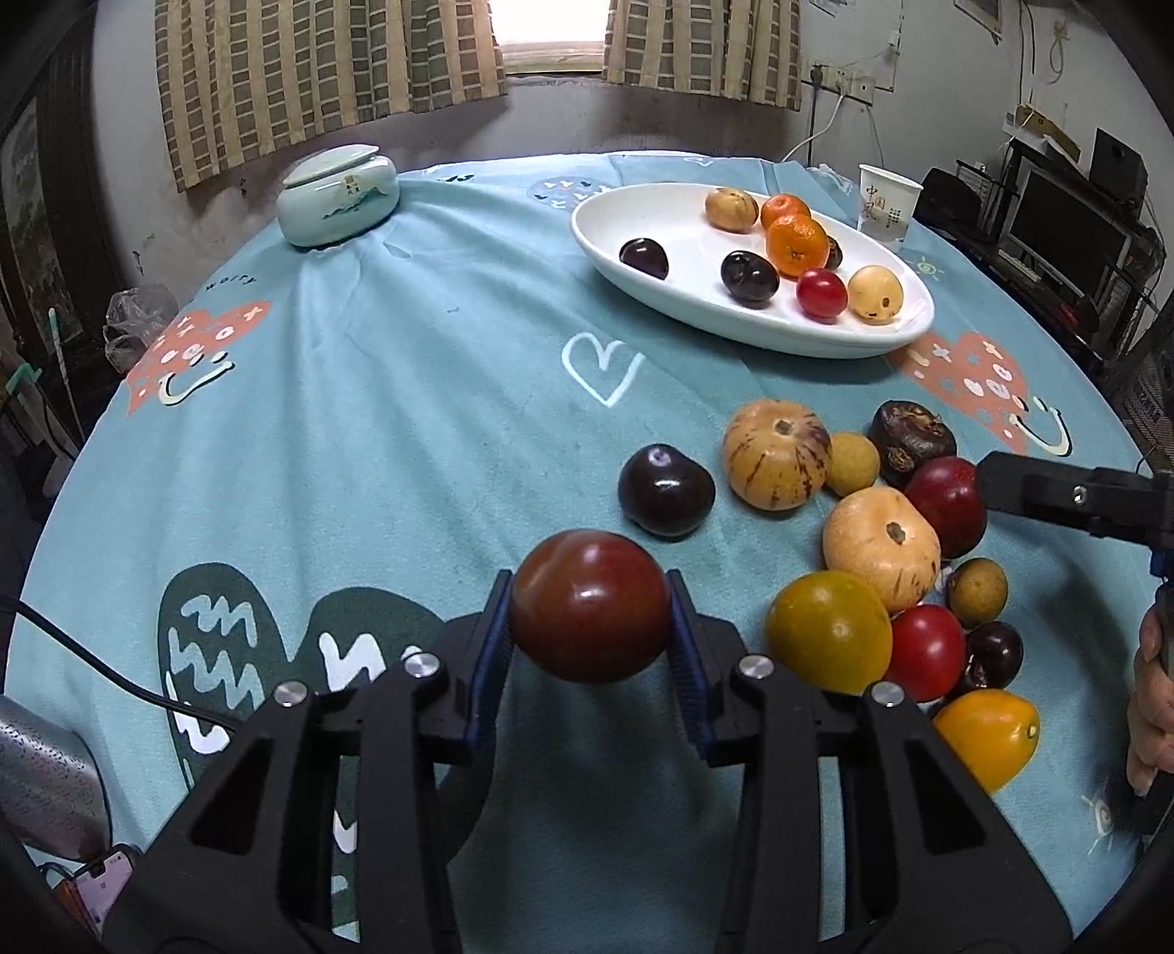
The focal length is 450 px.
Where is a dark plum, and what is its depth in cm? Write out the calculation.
Pixel: (663, 490)
Edges: (623, 465), (705, 519)
Size in pixels = √((705 − 623)² + (519 − 465)²) = 98 px
Actual size ≈ 3.3 cm
Depth = focal length × actual size ÷ size in pixels = 450 × 3.3 ÷ 98 = 15.2 cm
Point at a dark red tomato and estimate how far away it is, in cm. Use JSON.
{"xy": [590, 606], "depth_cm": 9.1}
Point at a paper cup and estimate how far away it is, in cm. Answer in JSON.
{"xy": [887, 202], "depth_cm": 31.8}
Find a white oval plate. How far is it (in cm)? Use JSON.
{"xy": [660, 213], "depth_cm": 32.7}
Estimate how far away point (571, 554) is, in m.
0.099
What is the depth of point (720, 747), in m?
0.063
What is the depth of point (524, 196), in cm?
38.8
